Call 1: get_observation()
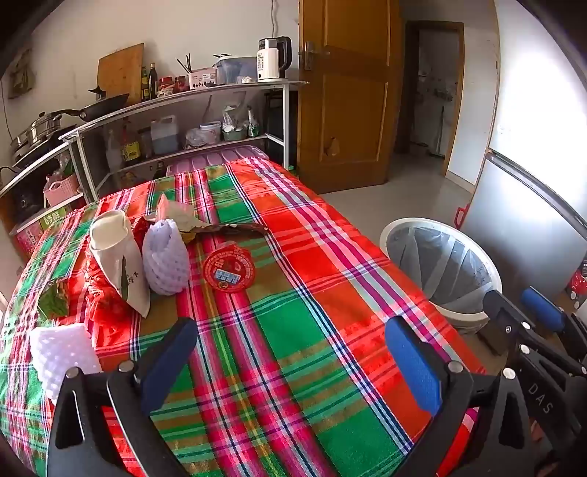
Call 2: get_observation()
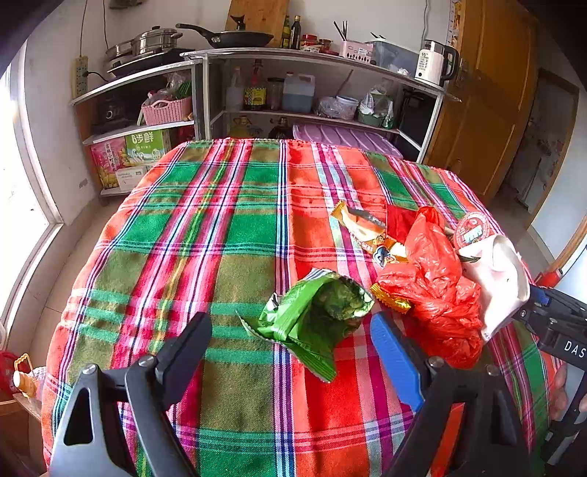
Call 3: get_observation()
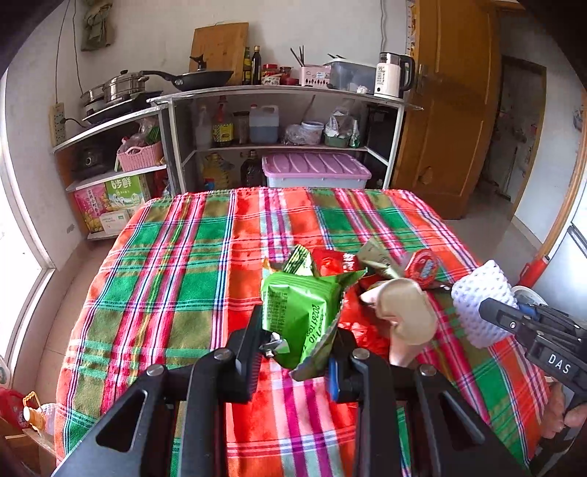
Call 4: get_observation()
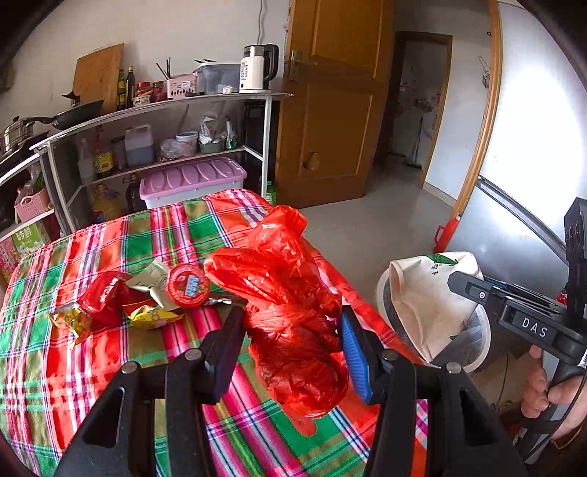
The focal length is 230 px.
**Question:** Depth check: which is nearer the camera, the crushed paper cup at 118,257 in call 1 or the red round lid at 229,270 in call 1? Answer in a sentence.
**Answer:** The crushed paper cup at 118,257 in call 1 and the red round lid at 229,270 in call 1 differ in depth, and the closer of them is the crushed paper cup.

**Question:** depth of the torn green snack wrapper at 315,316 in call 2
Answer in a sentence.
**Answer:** The torn green snack wrapper at 315,316 in call 2 lies at roughly 11.7 cm from the camera.

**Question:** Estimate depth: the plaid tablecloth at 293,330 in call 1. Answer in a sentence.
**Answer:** The photo places the plaid tablecloth at 293,330 in call 1 at a depth of 17.2 cm.

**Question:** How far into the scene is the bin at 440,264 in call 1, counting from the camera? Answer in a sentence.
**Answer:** In camera coordinates, the bin at 440,264 in call 1 has a depth of 40.7 cm.

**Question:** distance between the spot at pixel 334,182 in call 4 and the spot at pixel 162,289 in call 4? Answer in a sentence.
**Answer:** In the real scene, the spot at pixel 334,182 in call 4 and the spot at pixel 162,289 in call 4 are separated by 142.0 cm, point to point.

